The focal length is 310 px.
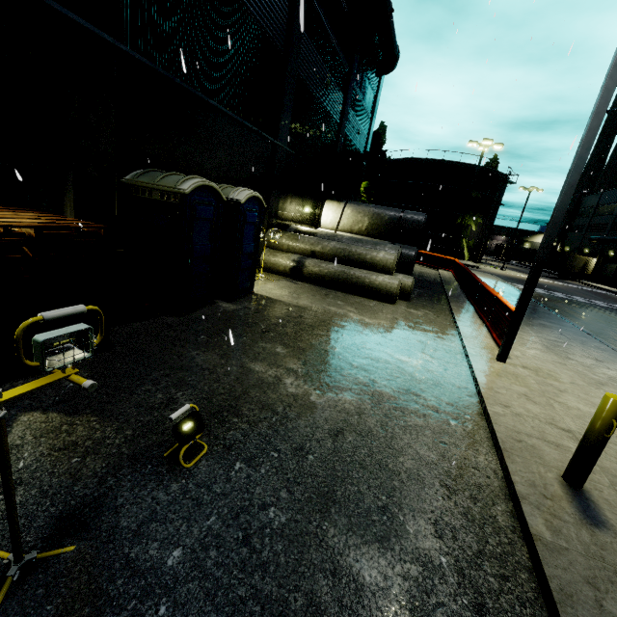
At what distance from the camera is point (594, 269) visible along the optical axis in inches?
1984

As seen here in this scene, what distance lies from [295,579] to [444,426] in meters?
3.14

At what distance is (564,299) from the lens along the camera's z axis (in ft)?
75.9

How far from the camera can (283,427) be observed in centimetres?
400

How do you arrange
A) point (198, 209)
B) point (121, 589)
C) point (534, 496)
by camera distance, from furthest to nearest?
point (198, 209)
point (534, 496)
point (121, 589)

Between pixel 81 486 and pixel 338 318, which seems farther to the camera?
pixel 338 318

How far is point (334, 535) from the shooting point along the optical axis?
9.04 ft

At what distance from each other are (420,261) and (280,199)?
16.9 m

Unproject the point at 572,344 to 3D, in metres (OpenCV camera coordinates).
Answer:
(8.47, 1.16, 9.91)

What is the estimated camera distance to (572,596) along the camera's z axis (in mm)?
2471

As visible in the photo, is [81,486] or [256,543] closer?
[256,543]

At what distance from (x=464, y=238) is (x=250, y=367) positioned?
147ft

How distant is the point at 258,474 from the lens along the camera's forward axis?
3.23 metres

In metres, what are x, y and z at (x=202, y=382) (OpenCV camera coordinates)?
(-1.59, 1.11, 4.65)

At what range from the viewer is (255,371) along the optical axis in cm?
521

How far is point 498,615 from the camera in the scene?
93.7 inches

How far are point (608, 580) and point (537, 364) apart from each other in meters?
5.81

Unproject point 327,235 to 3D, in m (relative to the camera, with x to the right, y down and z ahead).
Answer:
(0.89, -3.46, 14.68)

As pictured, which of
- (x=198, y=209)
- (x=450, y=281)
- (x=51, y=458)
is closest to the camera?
(x=51, y=458)

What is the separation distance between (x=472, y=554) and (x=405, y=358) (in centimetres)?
427

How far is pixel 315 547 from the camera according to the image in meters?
2.63

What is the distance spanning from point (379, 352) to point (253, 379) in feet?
10.4

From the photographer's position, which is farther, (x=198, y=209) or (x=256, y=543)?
(x=198, y=209)
